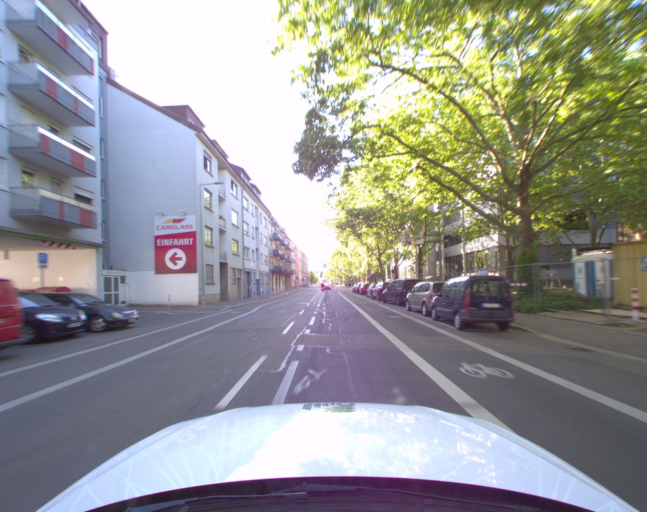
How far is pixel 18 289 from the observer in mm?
7828

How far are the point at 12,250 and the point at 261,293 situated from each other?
26341 millimetres

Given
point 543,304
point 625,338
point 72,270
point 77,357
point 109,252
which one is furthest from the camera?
point 109,252

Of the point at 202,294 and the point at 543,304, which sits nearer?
the point at 543,304

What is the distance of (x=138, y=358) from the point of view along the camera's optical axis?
679 cm

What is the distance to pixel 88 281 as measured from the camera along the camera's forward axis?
1973cm

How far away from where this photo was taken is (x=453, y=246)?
54.0 meters

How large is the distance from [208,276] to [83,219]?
29.8 ft

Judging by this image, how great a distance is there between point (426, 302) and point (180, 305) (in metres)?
16.8

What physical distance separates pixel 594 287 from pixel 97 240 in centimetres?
2722

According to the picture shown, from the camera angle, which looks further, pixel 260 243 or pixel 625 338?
pixel 260 243

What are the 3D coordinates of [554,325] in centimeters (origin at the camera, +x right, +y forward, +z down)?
(737, 1013, 219)

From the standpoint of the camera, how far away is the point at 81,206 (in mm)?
17579

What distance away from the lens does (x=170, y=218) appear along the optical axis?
75.4ft

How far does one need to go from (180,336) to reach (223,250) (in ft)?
67.4

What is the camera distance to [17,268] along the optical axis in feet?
65.1

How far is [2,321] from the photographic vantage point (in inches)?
286

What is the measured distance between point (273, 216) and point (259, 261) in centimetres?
1518

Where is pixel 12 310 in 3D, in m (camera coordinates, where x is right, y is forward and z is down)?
(-7.28, 7.48, 1.27)

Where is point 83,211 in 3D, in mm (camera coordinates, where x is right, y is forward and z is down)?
(-12610, 17219, -2252)

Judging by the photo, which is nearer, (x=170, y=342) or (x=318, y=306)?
(x=170, y=342)

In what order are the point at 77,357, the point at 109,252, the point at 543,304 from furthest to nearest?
the point at 109,252 > the point at 543,304 > the point at 77,357

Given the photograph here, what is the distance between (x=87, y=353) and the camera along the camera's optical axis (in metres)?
7.59
